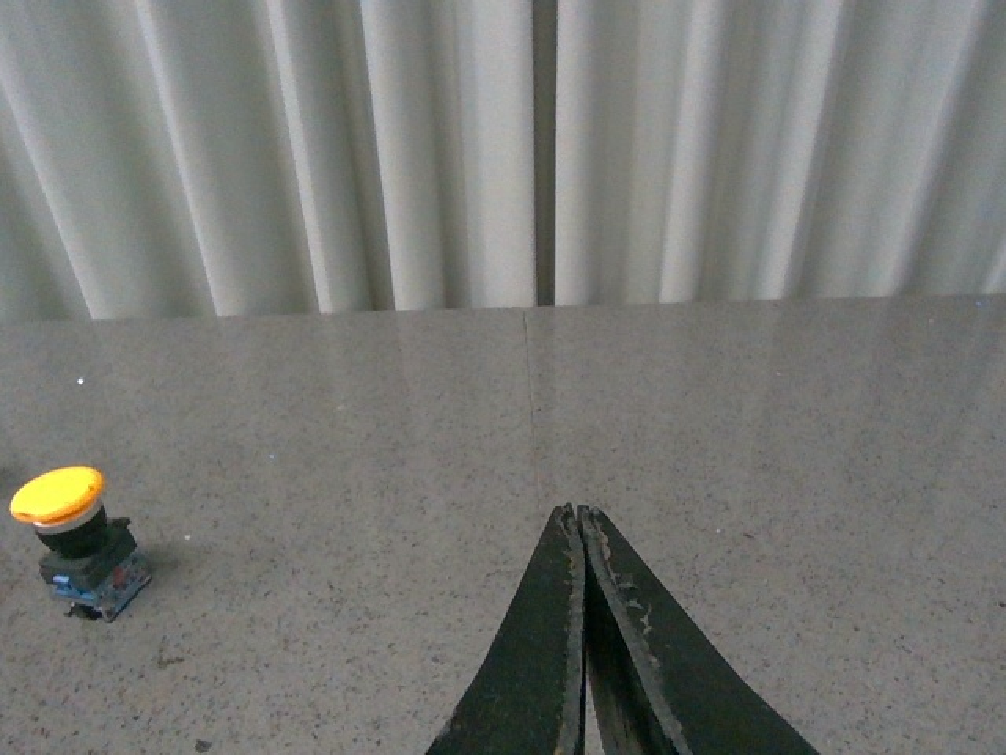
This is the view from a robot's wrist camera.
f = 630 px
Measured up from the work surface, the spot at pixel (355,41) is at 26.6 cm.
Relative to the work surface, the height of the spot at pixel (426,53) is 25.4 cm.
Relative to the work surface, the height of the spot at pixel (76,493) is 7.6 cm.
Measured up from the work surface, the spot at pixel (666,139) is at 17.2 cm.
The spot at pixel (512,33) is 27.0 cm above the work surface.
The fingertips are 20.5 cm off the work surface.
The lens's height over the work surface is 27.5 cm.
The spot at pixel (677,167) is 14.7 cm above the work surface.
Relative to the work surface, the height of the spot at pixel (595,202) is 11.2 cm.
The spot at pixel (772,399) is 0.0 cm above the work surface.
